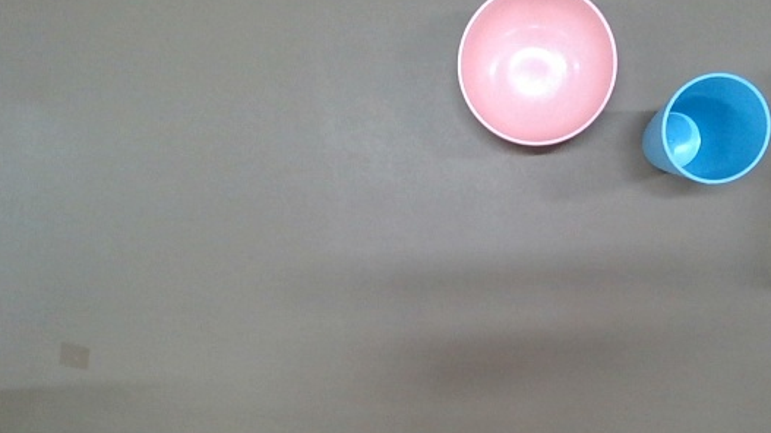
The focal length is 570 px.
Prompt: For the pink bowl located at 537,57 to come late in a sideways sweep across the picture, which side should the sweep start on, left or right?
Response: left

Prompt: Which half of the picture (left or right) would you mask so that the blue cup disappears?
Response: right

